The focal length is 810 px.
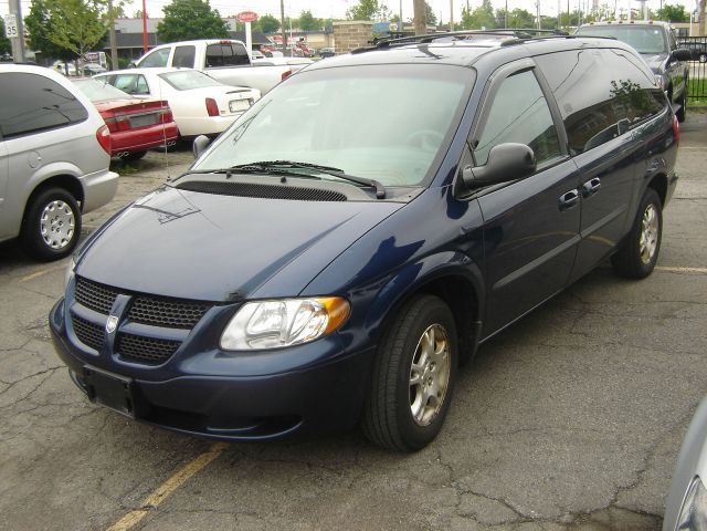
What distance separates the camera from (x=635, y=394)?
13.5ft

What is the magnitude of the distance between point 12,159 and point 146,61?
38.9ft

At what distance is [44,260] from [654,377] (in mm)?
5294

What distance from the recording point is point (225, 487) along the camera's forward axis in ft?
11.1

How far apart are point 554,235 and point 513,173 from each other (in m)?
0.82

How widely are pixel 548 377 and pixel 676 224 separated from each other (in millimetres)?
4087

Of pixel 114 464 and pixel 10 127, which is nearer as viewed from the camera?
pixel 114 464

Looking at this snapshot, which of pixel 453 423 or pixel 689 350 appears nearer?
pixel 453 423

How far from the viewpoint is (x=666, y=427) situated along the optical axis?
149 inches

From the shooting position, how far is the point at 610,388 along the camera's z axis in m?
4.20

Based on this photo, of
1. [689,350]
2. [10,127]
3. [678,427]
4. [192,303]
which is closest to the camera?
[192,303]

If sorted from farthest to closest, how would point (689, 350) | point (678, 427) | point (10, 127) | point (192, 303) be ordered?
point (10, 127) > point (689, 350) > point (678, 427) > point (192, 303)

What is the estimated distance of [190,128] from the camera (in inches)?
549

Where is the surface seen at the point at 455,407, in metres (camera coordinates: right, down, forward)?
(0.51, 0.71, 4.05)

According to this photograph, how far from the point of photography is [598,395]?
413 centimetres

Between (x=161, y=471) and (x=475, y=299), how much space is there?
5.39ft

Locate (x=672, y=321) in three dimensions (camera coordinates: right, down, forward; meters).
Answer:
(2.04, 0.36, 5.16)

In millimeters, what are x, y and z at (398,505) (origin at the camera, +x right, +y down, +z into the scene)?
(178, 952, 3205)

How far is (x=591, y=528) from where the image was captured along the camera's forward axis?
3027 mm

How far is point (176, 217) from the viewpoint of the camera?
382 centimetres

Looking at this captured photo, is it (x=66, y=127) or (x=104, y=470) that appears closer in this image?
(x=104, y=470)

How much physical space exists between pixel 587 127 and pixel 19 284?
15.2 ft

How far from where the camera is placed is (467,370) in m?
4.51
